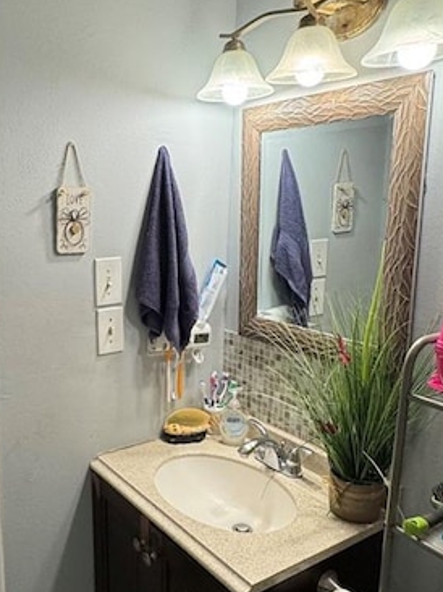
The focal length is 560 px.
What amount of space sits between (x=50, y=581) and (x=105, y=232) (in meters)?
1.01

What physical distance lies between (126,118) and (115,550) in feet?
3.88

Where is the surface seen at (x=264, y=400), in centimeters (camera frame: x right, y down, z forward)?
(11, 32, 172)

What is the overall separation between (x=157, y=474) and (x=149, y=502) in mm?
154

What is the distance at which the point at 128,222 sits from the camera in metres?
1.53

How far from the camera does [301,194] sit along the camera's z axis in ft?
5.13

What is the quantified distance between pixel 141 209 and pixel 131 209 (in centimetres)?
3

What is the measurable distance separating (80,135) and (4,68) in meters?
0.24

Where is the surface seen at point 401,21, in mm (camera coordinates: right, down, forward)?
(317, -503, 1121)

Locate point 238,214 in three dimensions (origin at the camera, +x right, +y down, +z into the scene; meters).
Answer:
(0.03, -0.24, 1.74)

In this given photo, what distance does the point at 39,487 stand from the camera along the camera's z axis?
1.46 m

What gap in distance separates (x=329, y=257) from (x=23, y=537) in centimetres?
112

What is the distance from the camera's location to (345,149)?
145 centimetres

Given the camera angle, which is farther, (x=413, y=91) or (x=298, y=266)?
(x=298, y=266)

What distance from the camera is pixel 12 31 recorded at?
4.17ft

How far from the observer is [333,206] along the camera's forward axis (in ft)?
4.92

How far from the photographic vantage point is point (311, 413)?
54.5 inches

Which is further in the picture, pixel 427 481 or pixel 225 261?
pixel 225 261

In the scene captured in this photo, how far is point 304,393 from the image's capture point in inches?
58.9

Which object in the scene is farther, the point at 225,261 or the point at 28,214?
the point at 225,261

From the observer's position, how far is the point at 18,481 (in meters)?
1.42
